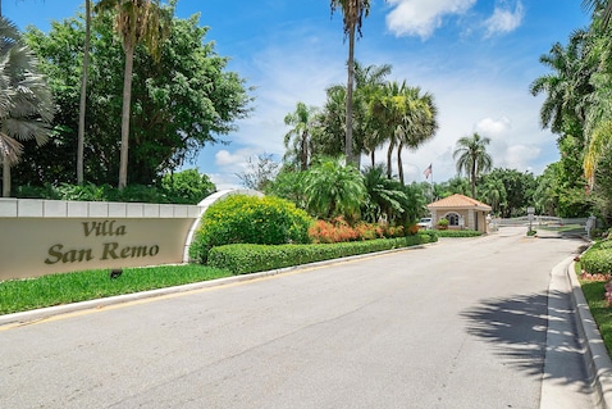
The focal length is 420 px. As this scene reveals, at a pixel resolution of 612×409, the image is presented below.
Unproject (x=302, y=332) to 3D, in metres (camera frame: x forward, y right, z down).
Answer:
(6.07, -0.03, 1.88)

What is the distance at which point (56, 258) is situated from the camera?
10.9m

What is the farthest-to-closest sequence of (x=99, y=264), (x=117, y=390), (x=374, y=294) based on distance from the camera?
1. (x=99, y=264)
2. (x=374, y=294)
3. (x=117, y=390)

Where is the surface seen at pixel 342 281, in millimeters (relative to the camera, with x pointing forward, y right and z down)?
(11178, 1014, 2083)

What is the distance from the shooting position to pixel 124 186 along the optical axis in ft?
68.1

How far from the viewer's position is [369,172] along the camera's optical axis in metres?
23.3

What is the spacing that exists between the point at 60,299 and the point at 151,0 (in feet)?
49.7

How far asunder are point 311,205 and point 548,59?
2877 centimetres

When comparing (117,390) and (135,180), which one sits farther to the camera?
(135,180)

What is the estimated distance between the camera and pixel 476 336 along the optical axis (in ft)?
19.2

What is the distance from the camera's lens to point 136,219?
41.6 ft

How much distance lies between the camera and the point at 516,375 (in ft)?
14.5

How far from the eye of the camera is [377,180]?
23.2 meters

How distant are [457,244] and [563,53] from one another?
67.9ft

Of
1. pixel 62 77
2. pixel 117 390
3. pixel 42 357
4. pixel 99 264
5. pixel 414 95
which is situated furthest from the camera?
pixel 414 95

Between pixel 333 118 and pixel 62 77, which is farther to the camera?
pixel 333 118

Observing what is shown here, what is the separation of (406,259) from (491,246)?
1070cm

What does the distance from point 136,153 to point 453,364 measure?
23.2 meters

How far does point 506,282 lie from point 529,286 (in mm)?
646

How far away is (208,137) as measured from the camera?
2513 cm

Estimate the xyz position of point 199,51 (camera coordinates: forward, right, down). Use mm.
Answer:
(24411, -5889, -8522)

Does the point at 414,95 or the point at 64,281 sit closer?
the point at 64,281

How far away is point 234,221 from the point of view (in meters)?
13.7
